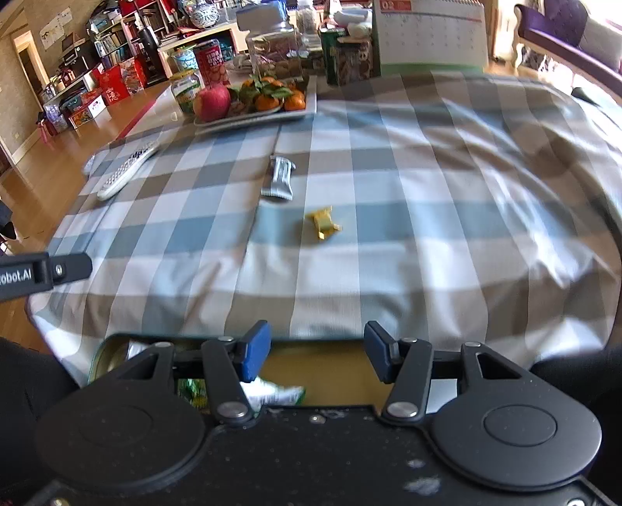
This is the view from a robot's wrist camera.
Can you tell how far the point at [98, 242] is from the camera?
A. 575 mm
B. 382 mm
B
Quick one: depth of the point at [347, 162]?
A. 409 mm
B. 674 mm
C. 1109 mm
A
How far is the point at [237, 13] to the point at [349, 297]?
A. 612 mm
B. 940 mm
A
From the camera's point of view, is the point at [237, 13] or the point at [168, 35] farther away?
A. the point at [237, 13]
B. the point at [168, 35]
B
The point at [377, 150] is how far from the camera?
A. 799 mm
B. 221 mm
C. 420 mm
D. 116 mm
C
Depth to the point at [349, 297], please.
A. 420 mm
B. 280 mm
B
